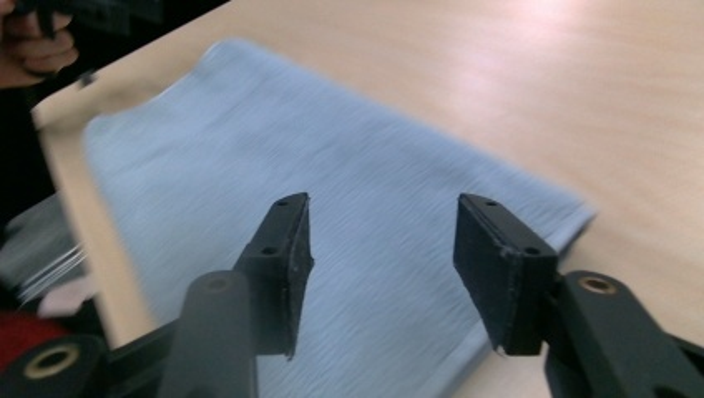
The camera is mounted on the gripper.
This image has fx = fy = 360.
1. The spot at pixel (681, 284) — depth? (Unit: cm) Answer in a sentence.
The spot at pixel (681, 284) has a depth from the camera of 16.0 centimeters.
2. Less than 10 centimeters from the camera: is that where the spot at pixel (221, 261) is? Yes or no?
No.
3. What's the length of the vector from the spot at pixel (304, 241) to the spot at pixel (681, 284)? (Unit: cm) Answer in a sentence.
Going straight from the spot at pixel (304, 241) to the spot at pixel (681, 284) covers 17.5 centimeters.
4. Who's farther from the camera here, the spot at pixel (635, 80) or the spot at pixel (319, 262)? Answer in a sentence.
Comparing the spot at pixel (635, 80) with the spot at pixel (319, 262), the object at greater depth is the spot at pixel (635, 80).
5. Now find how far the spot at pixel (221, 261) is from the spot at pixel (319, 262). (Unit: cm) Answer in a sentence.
The 3D distance between the spot at pixel (319, 262) and the spot at pixel (221, 261) comes to 6.6 centimeters.
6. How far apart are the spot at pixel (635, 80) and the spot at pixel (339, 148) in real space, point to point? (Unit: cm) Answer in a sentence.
Going straight from the spot at pixel (635, 80) to the spot at pixel (339, 148) covers 21.3 centimeters.
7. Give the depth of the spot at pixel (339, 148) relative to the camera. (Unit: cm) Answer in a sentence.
The camera depth at the spot at pixel (339, 148) is 27.3 centimeters.
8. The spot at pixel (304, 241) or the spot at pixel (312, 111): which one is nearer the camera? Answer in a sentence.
From the camera's viewpoint, the closer of the spot at pixel (304, 241) and the spot at pixel (312, 111) is the spot at pixel (304, 241).
